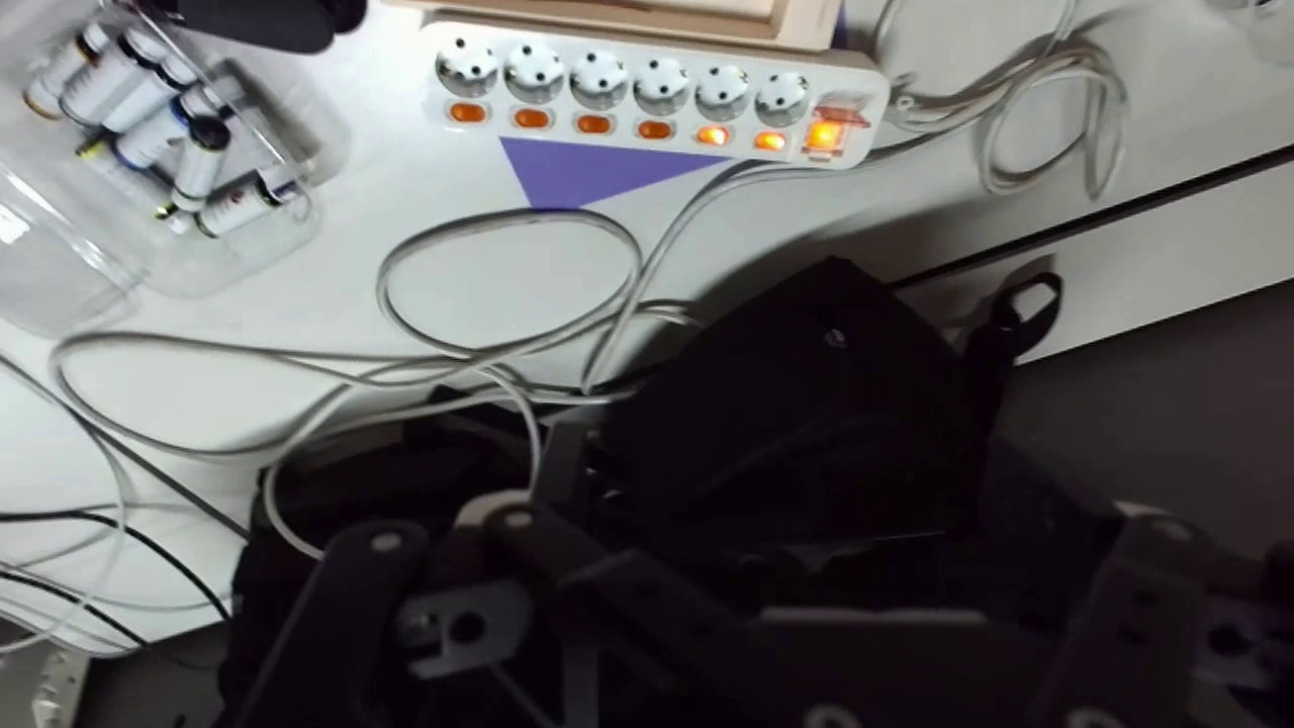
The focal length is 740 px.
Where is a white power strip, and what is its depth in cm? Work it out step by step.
Pixel: (532, 82)
Opposite edges: (431, 72), (883, 113)
Apparent span = √((883 − 431)² + (113 − 72)²) = 454 px
Physical span ≈ 30.6 cm
Depth = focal length × physical span / apparent span = 740 × 30.6 / 454 = 49.9 cm
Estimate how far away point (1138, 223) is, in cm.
66.9
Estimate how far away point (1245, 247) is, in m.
0.70
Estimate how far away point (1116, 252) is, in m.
0.69
